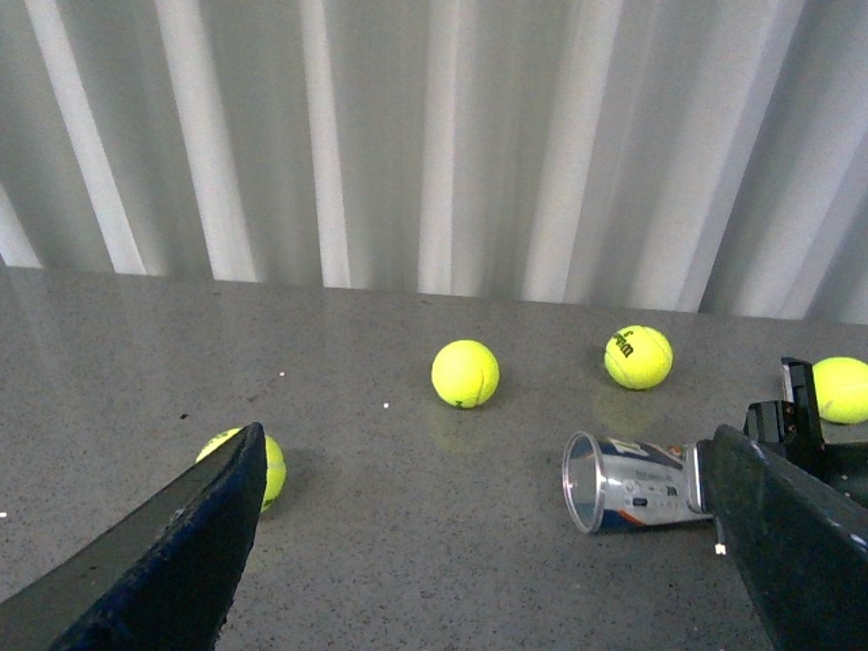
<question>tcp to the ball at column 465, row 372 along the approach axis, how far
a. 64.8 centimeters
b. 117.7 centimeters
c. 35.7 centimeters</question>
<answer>c</answer>
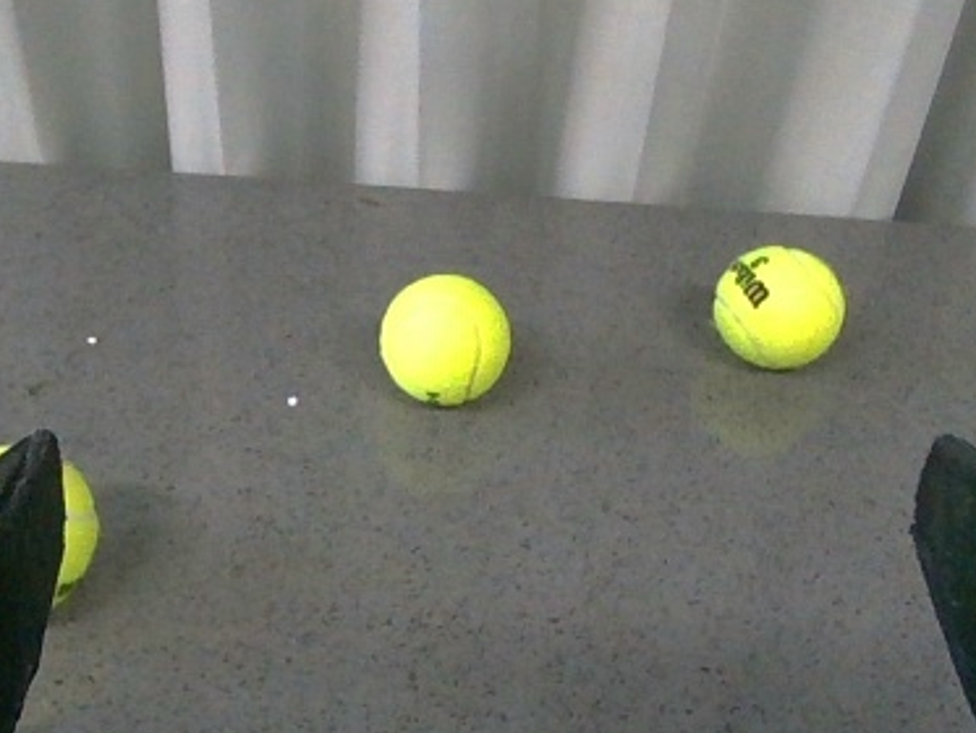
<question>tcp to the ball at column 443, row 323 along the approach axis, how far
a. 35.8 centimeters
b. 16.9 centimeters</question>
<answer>a</answer>
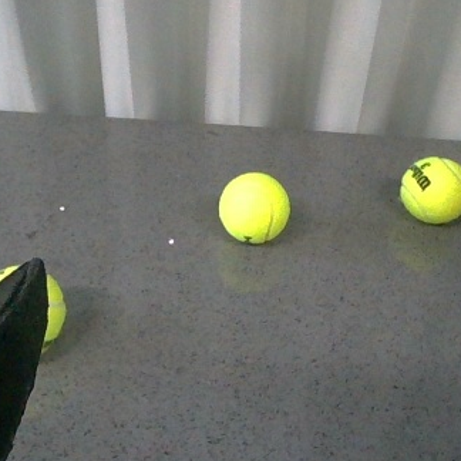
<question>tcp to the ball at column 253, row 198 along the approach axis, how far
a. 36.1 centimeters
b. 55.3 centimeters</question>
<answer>a</answer>
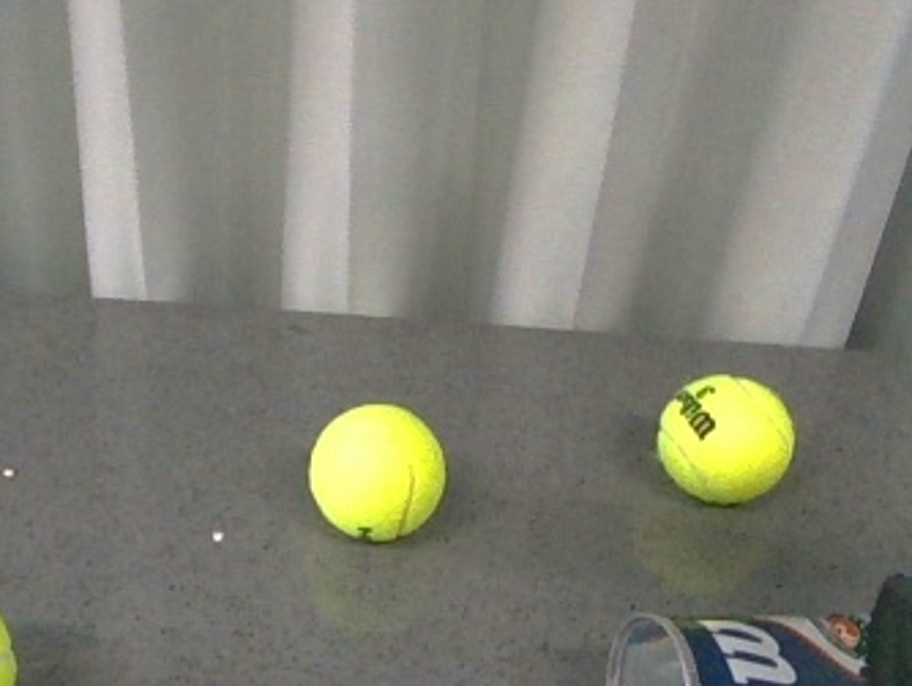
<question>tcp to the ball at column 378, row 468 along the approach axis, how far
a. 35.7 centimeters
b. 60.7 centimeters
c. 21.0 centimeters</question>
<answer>a</answer>
